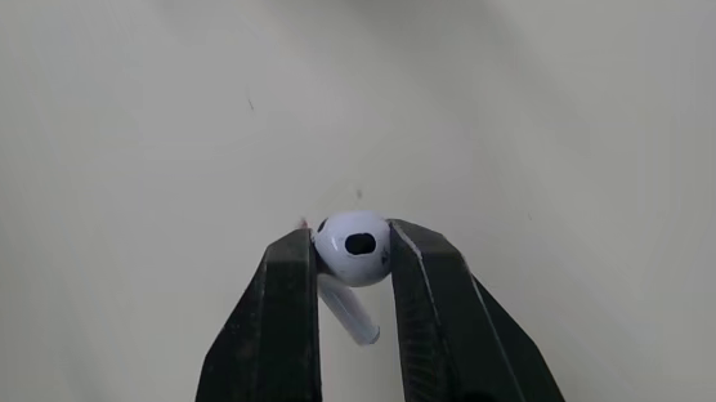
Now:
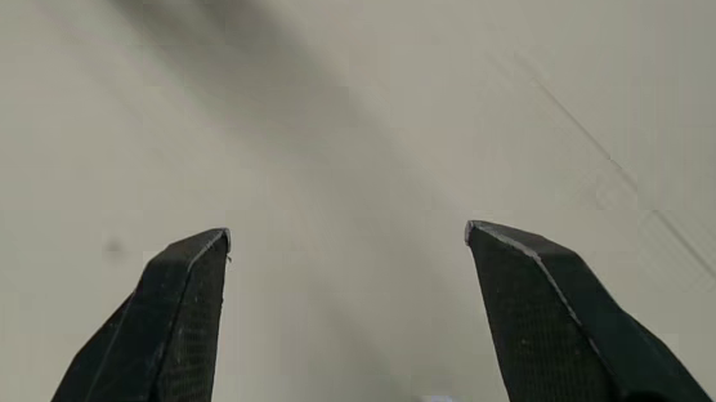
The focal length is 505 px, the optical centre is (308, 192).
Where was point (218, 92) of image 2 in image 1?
[423, 3]
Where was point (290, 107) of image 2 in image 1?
[523, 37]
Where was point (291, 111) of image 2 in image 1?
[524, 43]
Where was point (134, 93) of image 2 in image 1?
out of view
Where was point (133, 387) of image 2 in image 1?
on the gripper
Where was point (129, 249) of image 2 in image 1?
[295, 212]
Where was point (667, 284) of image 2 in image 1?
out of view
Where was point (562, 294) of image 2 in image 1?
on the gripper
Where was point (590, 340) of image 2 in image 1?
on the gripper
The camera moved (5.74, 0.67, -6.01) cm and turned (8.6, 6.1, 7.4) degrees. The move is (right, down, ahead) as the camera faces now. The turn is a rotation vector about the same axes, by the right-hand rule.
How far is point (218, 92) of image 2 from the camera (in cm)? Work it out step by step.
Same point in image 1: (423, 3)
Lens distortion: small
Without the rotation = (423, 3) rotated by (-8.6, -6.1, -7.4) degrees = (345, 79)
Disparity in x = 345 - 218 = 127 px
Pixels from centre = 345 - 308 = 37 px
Depth = (focal length * move right - pixels from centre * move ahead) / disparity = (505 * 5.74 - 37 * (-6.01)) / 127 = (2898.7 - (-222.37)) / 127 = 3121.07 / 127 = 24.6 cm
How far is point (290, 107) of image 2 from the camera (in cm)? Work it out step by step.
Same point in image 1: (523, 37)
Lens distortion: small
Without the rotation = (523, 37) rotated by (-8.6, -6.1, -7.4) degrees = (440, 100)
Disparity in x = 440 - 290 = 150 px
Pixels from centre = 440 - 308 = 132 px
Depth = (focal length * move right - pixels from centre * move ahead) / disparity = (505 * 5.74 - 132 * (-6.01)) / 150 = (2898.7 - (-793.32)) / 150 = 3692.02 / 150 = 24.6 cm
